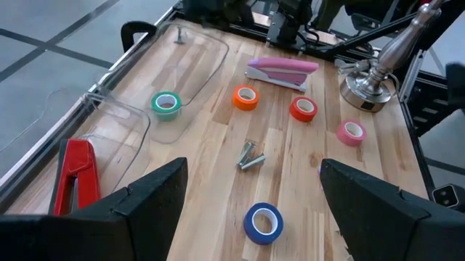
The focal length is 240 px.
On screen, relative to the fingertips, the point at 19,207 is lower.
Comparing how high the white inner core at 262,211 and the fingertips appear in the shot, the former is lower.
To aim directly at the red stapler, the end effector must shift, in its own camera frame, down.
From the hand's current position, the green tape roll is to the left.
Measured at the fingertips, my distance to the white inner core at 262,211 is 305 mm.
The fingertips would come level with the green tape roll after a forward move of 393 mm.
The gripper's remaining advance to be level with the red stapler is 191 mm.
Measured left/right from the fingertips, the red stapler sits 239 mm left.
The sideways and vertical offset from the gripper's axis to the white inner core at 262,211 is 37 mm right and 202 mm down.
